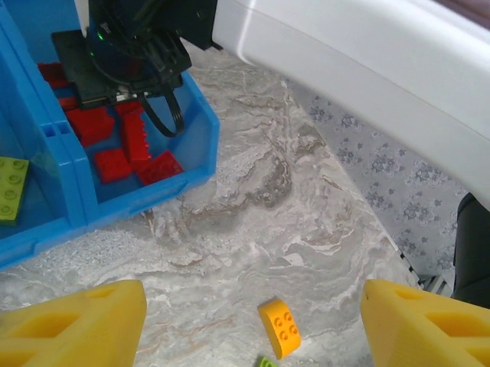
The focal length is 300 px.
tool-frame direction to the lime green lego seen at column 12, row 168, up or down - Down.
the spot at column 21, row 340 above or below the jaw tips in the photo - Below.
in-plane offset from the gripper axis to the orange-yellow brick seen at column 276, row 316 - Right by 31 mm / down by 231 mm.
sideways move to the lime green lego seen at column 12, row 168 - Left by 232 mm.
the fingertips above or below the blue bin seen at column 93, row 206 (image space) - Below.
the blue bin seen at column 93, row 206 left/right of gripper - Left.
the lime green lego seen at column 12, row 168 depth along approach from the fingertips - 194 mm.
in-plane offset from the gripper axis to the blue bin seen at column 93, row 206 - Left by 141 mm / down by 60 mm.
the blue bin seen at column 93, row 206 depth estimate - 265 mm.
